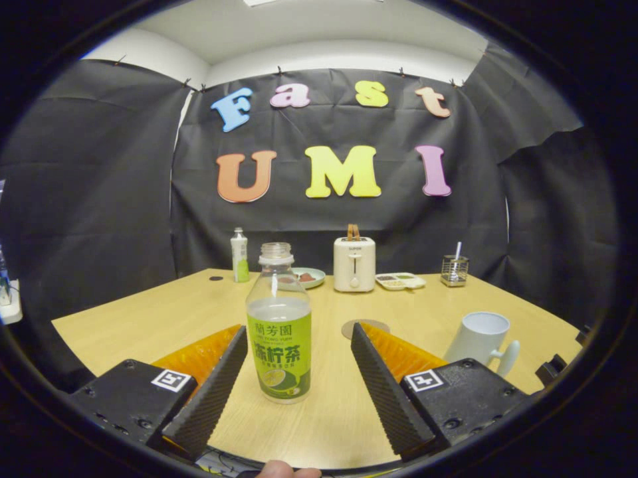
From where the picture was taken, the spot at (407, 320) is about 0.386 m away.
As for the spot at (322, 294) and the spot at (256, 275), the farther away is the spot at (256, 275).
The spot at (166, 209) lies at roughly 0.905 m from the camera.
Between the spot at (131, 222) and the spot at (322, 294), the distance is 0.920 m.
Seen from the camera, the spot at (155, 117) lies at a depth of 0.725 m.
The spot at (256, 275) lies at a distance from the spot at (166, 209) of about 0.657 m.
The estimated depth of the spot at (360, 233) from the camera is 0.916 m.
